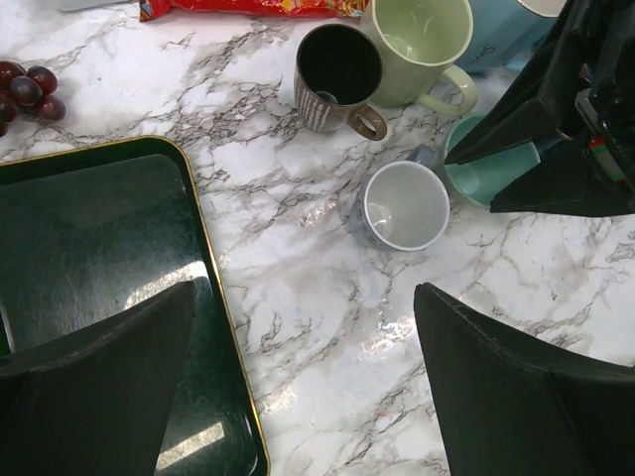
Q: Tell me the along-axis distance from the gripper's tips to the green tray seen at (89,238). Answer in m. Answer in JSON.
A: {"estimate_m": 0.130}
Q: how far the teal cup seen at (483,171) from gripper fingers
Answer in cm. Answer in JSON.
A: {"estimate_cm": 31.1}
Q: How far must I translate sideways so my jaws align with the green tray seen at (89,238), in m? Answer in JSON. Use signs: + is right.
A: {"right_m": -0.188}
